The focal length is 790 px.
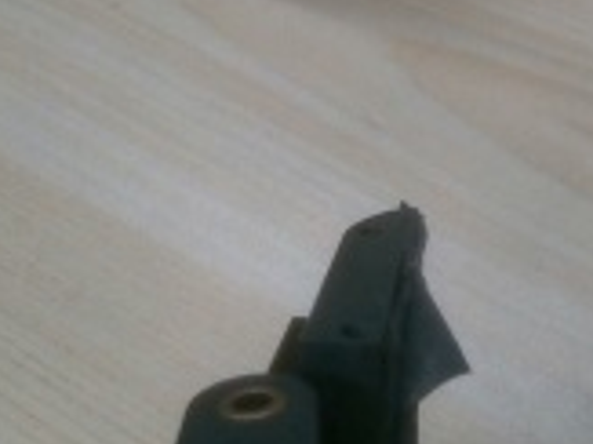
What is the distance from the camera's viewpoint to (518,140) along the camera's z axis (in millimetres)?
160

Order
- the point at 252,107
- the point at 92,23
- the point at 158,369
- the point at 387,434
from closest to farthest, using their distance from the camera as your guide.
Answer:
the point at 387,434 → the point at 158,369 → the point at 252,107 → the point at 92,23

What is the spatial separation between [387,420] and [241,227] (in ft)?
0.312

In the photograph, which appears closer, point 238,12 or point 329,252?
point 329,252

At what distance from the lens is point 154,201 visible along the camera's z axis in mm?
176

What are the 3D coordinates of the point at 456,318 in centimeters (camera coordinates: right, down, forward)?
(3.0, 1.8, 14.6)

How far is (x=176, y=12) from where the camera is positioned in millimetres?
200

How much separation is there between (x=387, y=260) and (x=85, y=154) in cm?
11.2

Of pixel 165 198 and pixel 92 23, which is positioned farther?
pixel 92 23

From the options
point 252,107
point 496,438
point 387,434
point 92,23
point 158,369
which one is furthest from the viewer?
point 92,23

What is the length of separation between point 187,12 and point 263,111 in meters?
0.038

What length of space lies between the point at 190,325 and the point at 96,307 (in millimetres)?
20

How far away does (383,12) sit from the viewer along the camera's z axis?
185mm

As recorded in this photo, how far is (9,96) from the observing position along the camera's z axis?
201 mm

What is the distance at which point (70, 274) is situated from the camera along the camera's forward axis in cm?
17.3

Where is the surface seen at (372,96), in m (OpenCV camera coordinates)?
(0.017, -0.028, 0.174)

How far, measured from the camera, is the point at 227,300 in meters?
0.161

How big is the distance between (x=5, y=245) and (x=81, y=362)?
0.034 metres

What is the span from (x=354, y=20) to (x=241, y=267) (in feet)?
0.214

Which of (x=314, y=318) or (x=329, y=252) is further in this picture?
(x=329, y=252)

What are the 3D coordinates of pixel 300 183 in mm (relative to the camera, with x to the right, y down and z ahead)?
(2, -8, 169)

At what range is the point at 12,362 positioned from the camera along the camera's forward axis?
0.167 meters

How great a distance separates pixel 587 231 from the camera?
14.7 cm
